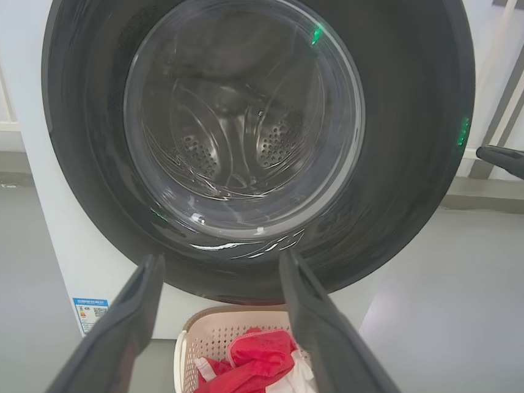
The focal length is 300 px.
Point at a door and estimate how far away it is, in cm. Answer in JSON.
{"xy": [411, 121], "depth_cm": 33.2}
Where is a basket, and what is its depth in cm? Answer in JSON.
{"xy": [210, 330], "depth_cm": 54.2}
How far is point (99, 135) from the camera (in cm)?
38.0
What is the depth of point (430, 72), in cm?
29.9
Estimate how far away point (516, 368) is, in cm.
58.3
